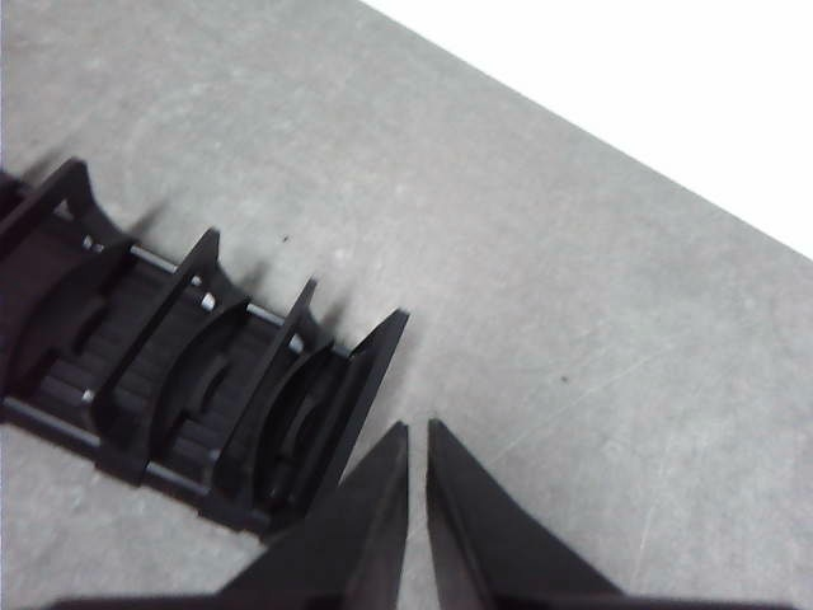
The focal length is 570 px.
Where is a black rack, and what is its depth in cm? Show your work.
Position in the image: (168, 374)
Endpoints: (103, 469), (214, 231)
Apparent size = sqrt((214 - 103)**2 + (469 - 231)**2) = 263 px
Physical size ~ 12.7 cm
Depth = focal length * physical size / apparent size = 570 * 12.7 / 263 = 27.5 cm
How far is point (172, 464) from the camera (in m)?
0.286
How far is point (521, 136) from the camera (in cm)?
54.2
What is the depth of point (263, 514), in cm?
28.6
